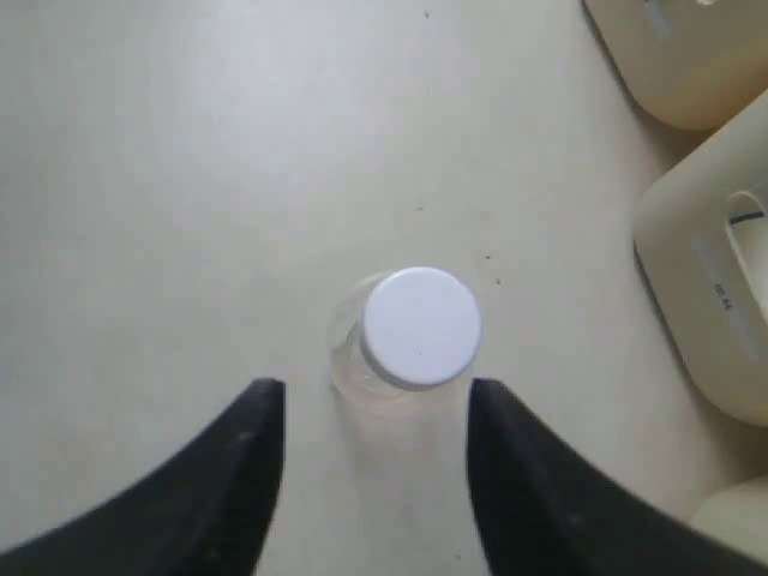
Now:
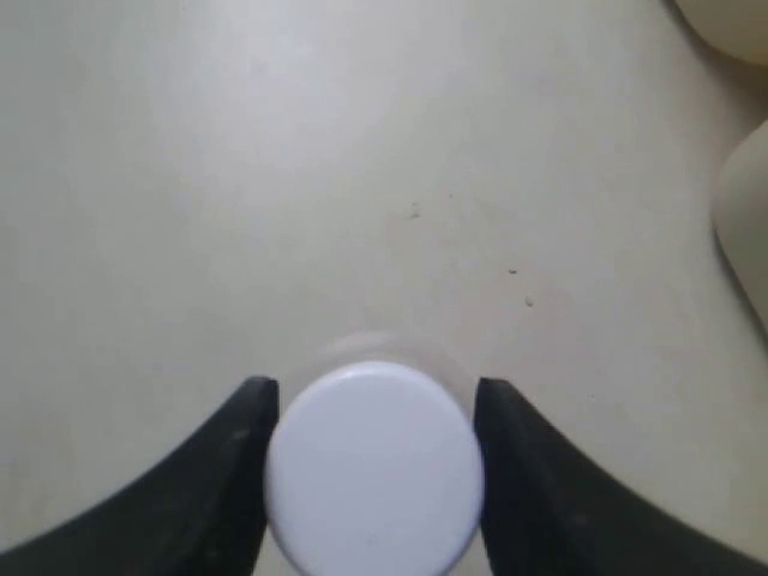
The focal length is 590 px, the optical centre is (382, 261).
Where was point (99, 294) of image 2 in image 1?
[182, 248]
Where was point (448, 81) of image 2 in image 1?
[458, 117]
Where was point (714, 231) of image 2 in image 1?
[639, 247]
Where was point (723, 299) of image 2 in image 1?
[641, 296]
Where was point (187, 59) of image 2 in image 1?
[262, 77]
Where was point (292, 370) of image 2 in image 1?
[325, 318]
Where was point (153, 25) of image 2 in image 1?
[236, 48]
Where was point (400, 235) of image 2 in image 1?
[413, 227]
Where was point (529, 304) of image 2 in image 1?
[504, 287]
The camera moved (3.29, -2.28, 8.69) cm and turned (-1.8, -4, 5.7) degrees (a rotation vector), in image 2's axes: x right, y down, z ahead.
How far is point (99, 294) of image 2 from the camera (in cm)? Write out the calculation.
In image 1: (182, 248)
Lens distortion: small
Without the rotation = (182, 248) rotated by (1.8, 4, -5.7) degrees = (226, 247)
Parallax in x = 226 − 99 = 127 px
Pixels from centre = 226 − 382 = -156 px
Depth = (focal length × move right − pixels from centre × move ahead) ÷ parallax = (590 × 3.29 − (-156) × 8.69) ÷ 127 = (1941.1 − (-1355.64)) ÷ 127 = 3296.74 ÷ 127 = 26.0 cm
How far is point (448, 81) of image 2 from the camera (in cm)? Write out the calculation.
In image 1: (458, 117)
Lens distortion: small
Without the rotation = (458, 117) rotated by (1.8, 4, -5.7) degrees = (485, 86)
Parallax in x = 485 − 448 = 37 px
Pixels from centre = 485 − 382 = 103 px
Depth = (focal length × move right − pixels from centre × move ahead) ÷ parallax = (590 × 3.29 − 103 × 8.69) ÷ 37 = (1941.1 − 895.07) ÷ 37 = 1046.03 ÷ 37 = 28.3 cm
